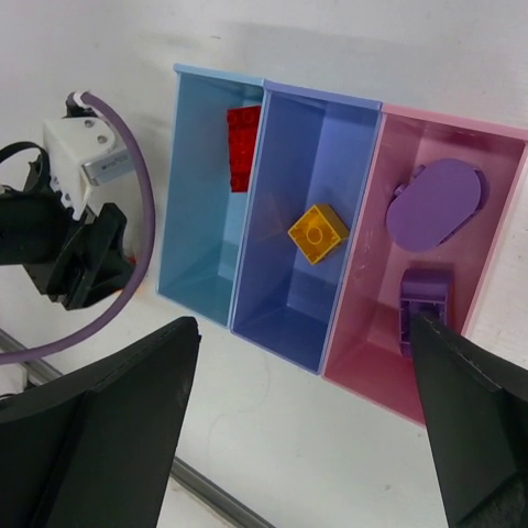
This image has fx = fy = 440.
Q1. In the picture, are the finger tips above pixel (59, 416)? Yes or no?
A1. Yes.

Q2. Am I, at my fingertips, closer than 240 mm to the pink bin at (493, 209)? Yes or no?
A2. yes

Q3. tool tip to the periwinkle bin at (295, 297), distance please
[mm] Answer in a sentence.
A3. The distance from the fingertips to the periwinkle bin at (295, 297) is 207 mm.

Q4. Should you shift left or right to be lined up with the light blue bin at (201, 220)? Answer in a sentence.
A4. To grasp the light blue bin at (201, 220), the jaws have to slide left.

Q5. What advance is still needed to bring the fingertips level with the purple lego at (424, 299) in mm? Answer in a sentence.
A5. Counting only the direction the gripper points, the purple lego at (424, 299) is ahead of the jaw tips by 82 mm.

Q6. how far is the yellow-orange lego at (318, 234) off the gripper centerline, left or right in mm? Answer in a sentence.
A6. The left/right gap between the gripper fingers and the yellow-orange lego at (318, 234) measures 6 mm to the right.

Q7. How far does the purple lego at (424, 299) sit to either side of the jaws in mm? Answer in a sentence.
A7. The horizontal offset in the image from the tool tip to the purple lego at (424, 299) is 73 mm to the right.

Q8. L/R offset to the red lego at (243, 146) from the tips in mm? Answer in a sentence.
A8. To line the gripper up with the red lego at (243, 146), it needs to move 50 mm to the left.

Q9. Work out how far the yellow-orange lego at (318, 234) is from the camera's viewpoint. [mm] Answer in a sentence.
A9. The distance between the camera and the yellow-orange lego at (318, 234) comes out to 312 mm.

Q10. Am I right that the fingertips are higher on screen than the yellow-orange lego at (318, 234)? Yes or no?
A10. No.

